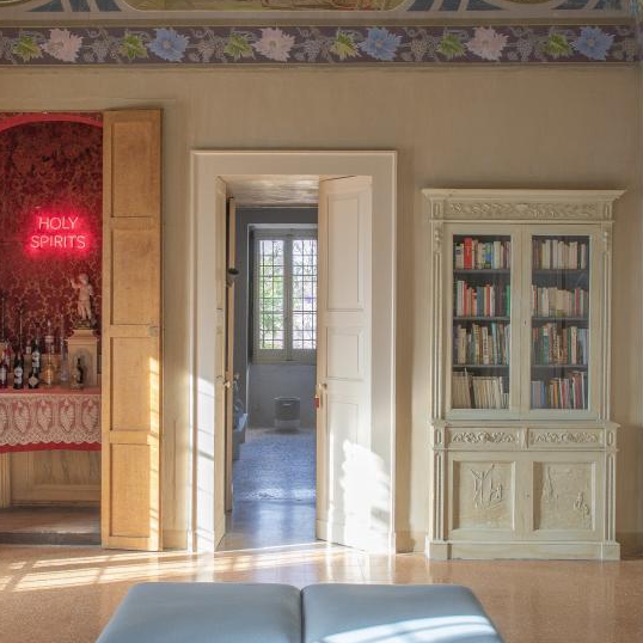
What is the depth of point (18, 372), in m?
8.250
